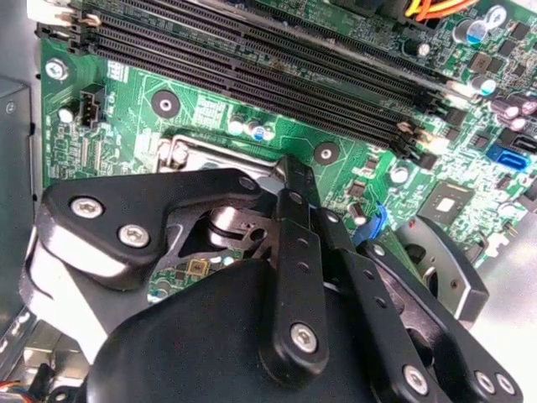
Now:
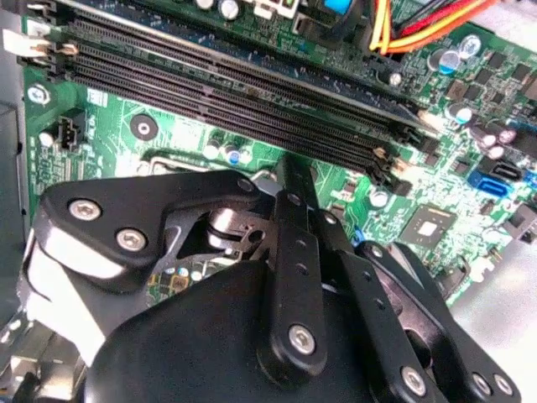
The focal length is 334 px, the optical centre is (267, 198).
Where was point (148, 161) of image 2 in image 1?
[170, 139]
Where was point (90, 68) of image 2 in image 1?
[113, 40]
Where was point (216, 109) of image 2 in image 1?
[242, 83]
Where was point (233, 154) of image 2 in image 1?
[258, 130]
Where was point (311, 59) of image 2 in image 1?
[338, 31]
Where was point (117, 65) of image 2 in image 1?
[140, 36]
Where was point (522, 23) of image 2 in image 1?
out of view
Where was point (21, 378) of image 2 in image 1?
[34, 370]
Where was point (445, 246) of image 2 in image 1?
[461, 222]
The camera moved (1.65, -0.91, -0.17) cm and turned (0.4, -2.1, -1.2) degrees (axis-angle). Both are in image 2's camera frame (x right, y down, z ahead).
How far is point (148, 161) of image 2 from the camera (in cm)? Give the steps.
Match in image 1: (170, 139)
Lens distortion: small
With the camera's turn undone = (170, 139) rotated by (-0.4, 2.1, 1.2) degrees = (184, 140)
Disparity in x = 184 - 148 = 36 px
Pixels from centre = 184 - 267 = -83 px
Depth = (focal length · move right - pixels from centre · move ahead) / disparity = (334 · 1.65 - (-83) · (-0.17)) / 36 = (551.1 - 14.11) / 36 = 536.99 / 36 = 14.9 cm
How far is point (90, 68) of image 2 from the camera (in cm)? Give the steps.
Match in image 1: (113, 40)
Lens distortion: small
With the camera's turn undone = (113, 40) rotated by (-0.4, 2.1, 1.2) degrees = (131, 42)
Disparity in x = 131 - 90 = 41 px
Pixels from centre = 131 - 267 = -136 px
Depth = (focal length · move right - pixels from centre · move ahead) / disparity = (334 · 1.65 - (-136) · (-0.17)) / 41 = (551.1 - 23.12) / 41 = 527.98 / 41 = 12.9 cm
